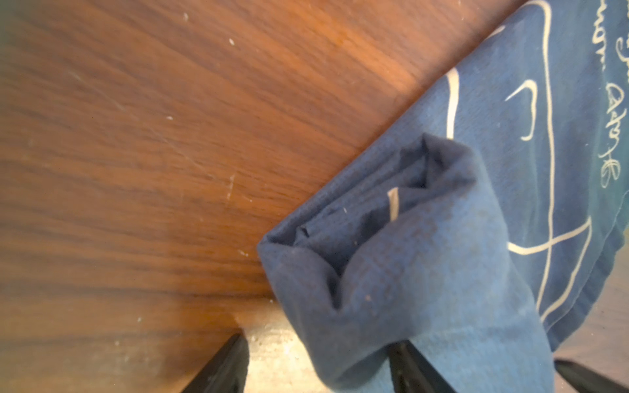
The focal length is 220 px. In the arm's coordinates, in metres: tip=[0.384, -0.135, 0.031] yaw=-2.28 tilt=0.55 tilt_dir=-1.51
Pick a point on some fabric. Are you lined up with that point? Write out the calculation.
Fabric: at (531, 233)
Going straight down, the gripper lands at: (306, 316)
Offset right in the image ≈ 0.171 m
Offset up in the image ≈ 0.024 m
Image right, in the arm's axes = (cos(yaw), sin(yaw)) = (cos(-2.28), sin(-2.28)) = (-0.651, -0.759)
Image up, in the arm's axes = (-sin(yaw), cos(yaw)) = (0.759, -0.651)
Move = offset right * image right + offset up * image up = 0.171 * (-0.651, -0.759) + 0.024 * (0.759, -0.651) = (-0.093, -0.145) m
New position = tip + move = (0.384, -0.135) + (-0.093, -0.145) = (0.291, -0.280) m
Length of the move = sqrt((-0.093)^2 + (-0.145)^2) = 0.172 m
Lined up (within 0.02 m)? 0.172 >= 0.02, so no
